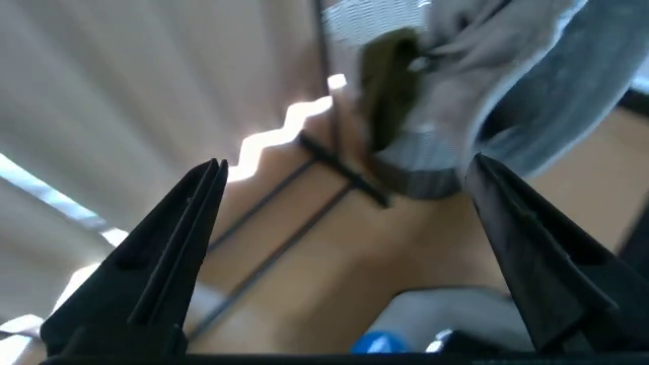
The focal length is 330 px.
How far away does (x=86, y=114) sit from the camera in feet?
2.08

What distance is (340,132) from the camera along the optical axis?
1015 mm

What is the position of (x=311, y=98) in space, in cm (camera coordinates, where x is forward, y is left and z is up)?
(110.0, 3.0, 27.4)

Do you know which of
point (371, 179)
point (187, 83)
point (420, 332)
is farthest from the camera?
point (371, 179)

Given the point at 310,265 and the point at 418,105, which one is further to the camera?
the point at 310,265

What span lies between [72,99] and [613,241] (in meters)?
1.22

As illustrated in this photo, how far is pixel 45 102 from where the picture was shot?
59.0 cm

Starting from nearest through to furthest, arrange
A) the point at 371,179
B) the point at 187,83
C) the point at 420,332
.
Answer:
the point at 420,332, the point at 187,83, the point at 371,179

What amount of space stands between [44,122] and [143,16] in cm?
27.1

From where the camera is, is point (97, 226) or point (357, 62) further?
point (97, 226)

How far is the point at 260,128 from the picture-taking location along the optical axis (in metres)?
1.01

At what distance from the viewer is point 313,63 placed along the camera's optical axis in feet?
3.33

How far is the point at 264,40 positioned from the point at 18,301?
0.84m

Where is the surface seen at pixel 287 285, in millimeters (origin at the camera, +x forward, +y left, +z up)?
(829, 84, -265)

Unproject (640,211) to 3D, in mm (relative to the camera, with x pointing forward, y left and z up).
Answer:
(818, -806, -79)

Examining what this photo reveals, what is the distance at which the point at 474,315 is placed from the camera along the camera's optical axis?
1.893ft

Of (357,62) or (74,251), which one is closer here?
(357,62)

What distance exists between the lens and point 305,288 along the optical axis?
82.2cm

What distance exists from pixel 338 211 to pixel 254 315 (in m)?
0.35

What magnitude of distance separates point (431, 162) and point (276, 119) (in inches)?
19.32

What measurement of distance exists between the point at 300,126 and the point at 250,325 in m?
0.62

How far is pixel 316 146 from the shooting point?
101.9 centimetres

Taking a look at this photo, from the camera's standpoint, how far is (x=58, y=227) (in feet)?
2.34
